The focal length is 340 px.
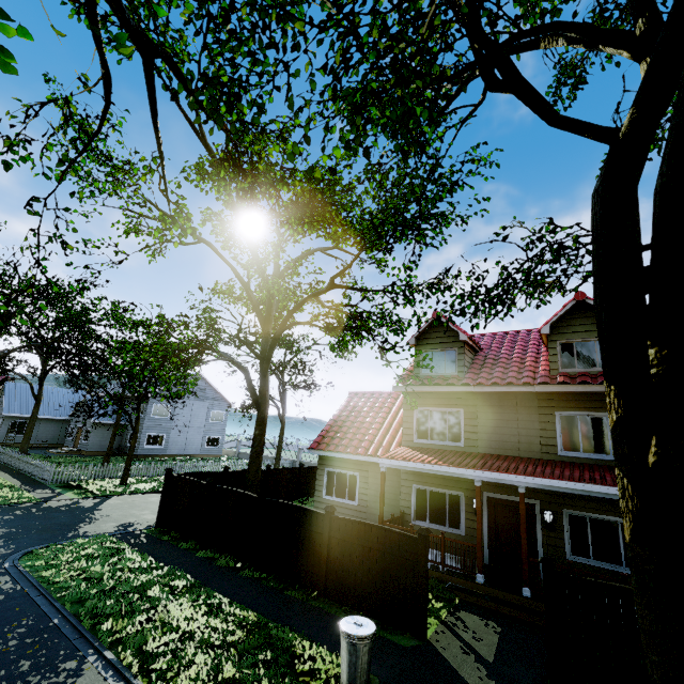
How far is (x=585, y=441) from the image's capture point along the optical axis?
10.8 metres

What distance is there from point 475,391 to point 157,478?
2321 cm

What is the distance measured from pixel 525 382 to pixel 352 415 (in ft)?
30.2

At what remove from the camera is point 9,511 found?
14.8 meters

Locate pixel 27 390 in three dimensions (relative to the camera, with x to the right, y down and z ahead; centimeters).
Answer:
(-3517, 543, 3822)

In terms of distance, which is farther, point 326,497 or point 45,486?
point 45,486

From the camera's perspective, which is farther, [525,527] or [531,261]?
[525,527]

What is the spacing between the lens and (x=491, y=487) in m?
11.9

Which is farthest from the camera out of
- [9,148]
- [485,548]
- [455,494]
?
[455,494]

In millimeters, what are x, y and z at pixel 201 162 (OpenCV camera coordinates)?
(-4228, -5386, 10289)

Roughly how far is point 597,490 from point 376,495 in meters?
8.65

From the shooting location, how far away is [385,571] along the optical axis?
27.8ft

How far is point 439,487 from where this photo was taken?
1289 centimetres

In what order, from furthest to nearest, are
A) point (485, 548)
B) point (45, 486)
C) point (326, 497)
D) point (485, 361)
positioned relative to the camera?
point (45, 486) → point (326, 497) → point (485, 361) → point (485, 548)

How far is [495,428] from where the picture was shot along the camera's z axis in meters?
12.3

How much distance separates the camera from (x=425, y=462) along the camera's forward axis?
1145 centimetres

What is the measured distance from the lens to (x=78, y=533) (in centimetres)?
1284

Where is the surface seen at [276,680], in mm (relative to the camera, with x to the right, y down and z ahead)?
(-1140, 5869, 5934)

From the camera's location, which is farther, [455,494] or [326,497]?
[326,497]

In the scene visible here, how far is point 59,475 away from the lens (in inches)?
818

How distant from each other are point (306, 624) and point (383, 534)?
2602 mm

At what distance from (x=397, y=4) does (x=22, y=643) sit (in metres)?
12.8

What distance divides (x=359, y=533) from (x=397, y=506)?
6.06 meters
